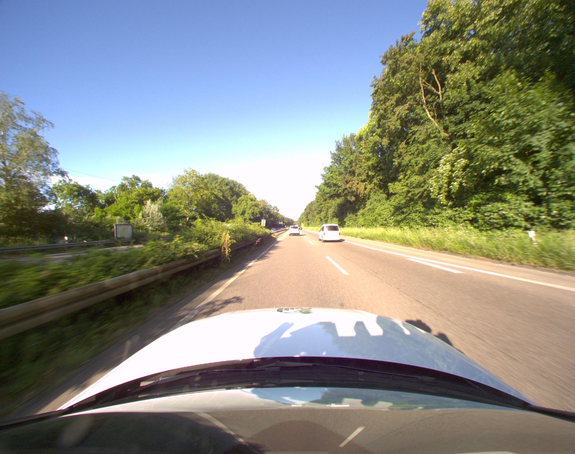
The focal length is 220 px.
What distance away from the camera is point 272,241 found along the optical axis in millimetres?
21681

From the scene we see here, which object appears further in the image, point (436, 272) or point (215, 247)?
point (215, 247)

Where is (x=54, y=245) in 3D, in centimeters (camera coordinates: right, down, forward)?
(-1903, 160, 1724)

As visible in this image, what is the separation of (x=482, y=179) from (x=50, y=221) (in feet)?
121

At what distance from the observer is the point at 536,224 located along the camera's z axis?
9696 millimetres

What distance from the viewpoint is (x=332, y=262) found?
351 inches

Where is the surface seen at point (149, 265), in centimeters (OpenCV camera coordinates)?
(-288, 80, 438)

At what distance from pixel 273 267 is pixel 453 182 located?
42.2ft

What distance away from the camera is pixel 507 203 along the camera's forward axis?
34.9ft

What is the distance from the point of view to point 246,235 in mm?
12865

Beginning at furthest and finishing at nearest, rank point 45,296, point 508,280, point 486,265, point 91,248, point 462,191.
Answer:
1. point 462,191
2. point 486,265
3. point 508,280
4. point 91,248
5. point 45,296

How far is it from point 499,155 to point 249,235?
13.4 meters

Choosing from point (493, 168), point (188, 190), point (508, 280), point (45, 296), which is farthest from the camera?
point (188, 190)

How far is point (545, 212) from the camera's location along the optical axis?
9469 millimetres

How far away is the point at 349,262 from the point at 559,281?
5599 millimetres

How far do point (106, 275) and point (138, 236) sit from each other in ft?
91.5

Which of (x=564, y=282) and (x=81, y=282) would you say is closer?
(x=81, y=282)

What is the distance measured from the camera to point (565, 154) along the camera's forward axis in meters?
8.96

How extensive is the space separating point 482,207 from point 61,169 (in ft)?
111

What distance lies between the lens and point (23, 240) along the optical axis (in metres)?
17.2

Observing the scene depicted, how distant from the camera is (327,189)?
36.9 metres

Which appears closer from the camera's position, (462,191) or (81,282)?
(81,282)

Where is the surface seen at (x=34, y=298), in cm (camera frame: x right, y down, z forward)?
(-318, 88, 266)
